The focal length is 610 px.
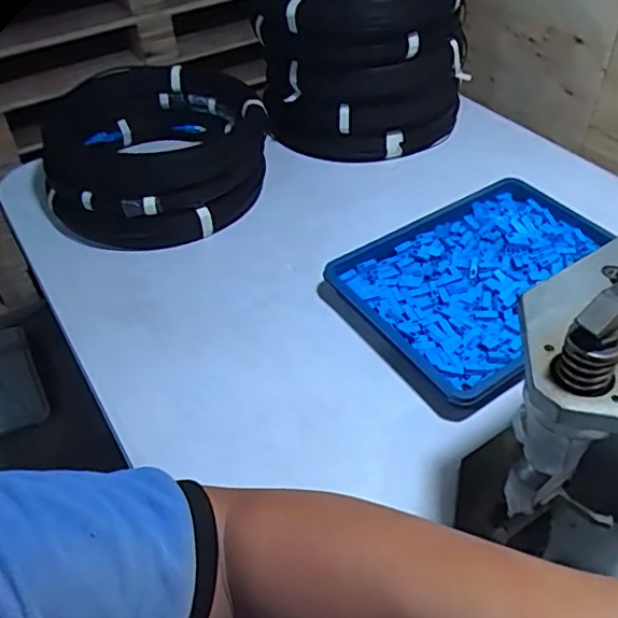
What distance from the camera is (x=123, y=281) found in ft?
2.464

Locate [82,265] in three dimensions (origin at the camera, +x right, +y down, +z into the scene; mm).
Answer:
(-286, -55, 774)

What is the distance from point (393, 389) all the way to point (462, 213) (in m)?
0.271

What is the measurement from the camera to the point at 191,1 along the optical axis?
1.394 meters

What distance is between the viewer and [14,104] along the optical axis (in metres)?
1.314

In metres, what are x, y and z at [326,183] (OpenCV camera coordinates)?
(0.025, -0.178, 0.871)

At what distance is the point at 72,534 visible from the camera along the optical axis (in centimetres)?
29.2

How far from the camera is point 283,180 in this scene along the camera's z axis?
2.827 feet

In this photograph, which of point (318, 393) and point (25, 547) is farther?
point (318, 393)

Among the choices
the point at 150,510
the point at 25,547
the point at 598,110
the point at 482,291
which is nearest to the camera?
the point at 25,547

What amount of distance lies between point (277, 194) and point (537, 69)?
1.797 ft

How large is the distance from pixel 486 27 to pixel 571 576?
3.239 feet

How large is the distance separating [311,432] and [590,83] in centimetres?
72.9

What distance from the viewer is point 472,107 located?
1.018m

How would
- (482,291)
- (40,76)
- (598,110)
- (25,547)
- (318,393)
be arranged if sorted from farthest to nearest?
(40,76)
(598,110)
(482,291)
(318,393)
(25,547)

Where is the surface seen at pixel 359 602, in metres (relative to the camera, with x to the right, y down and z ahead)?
(0.024, 0.141, 0.296)

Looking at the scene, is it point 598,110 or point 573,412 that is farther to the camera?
point 598,110

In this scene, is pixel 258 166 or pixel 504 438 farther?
pixel 258 166

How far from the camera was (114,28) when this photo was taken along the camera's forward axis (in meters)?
1.331

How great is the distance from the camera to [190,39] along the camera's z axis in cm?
151.1

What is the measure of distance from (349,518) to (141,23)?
134.9cm

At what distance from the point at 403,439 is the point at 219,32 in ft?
4.131

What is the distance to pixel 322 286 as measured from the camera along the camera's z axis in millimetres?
732
